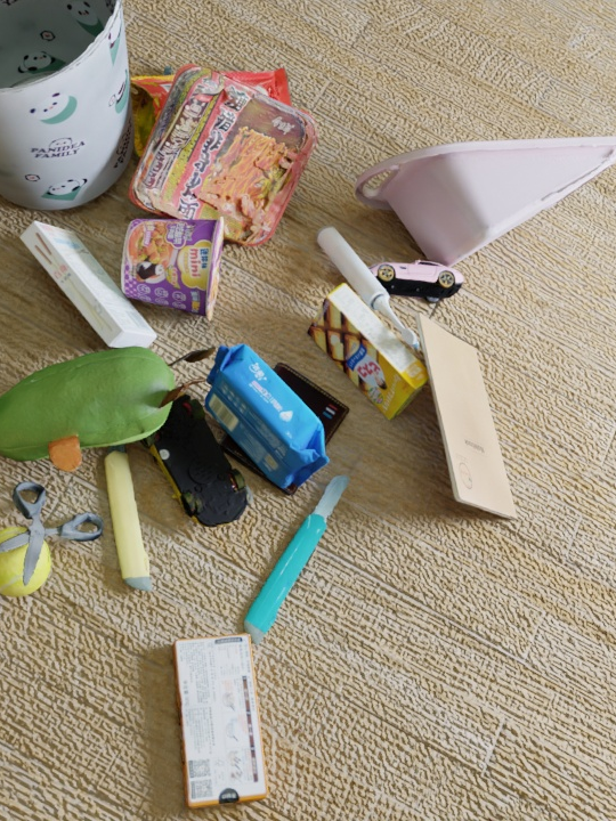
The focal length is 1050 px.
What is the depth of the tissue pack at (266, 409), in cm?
105.9
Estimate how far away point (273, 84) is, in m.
1.190
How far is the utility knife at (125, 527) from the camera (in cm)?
105.0
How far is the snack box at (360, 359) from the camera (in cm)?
113.7
